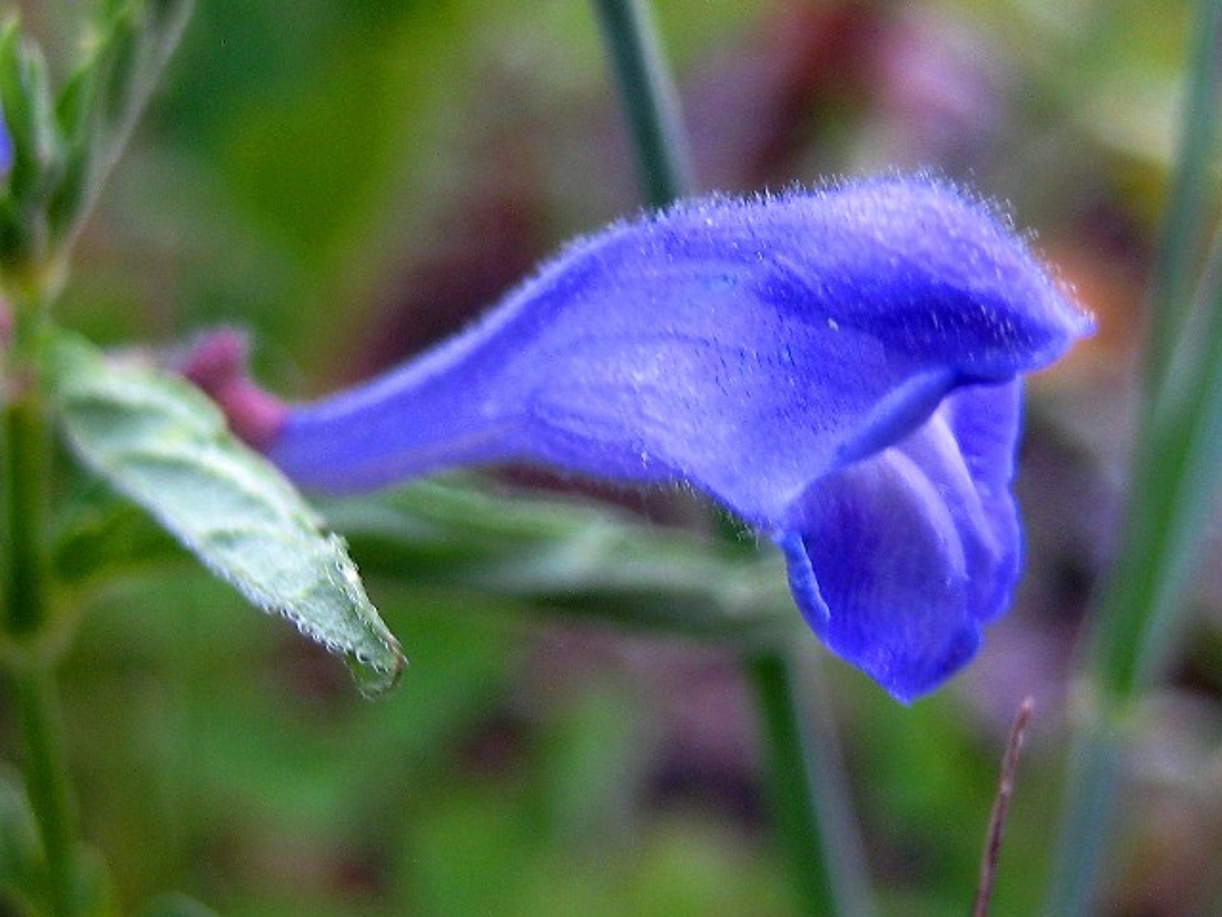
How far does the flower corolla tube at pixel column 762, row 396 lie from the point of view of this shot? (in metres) ~0.061 m
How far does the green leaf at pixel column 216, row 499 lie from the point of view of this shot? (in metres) ~0.063 m
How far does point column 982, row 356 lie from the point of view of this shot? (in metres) ~0.060 m
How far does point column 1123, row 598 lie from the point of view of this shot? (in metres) ~0.080 m
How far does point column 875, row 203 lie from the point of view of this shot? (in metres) ~0.063 m
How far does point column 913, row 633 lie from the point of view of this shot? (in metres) ~0.061 m
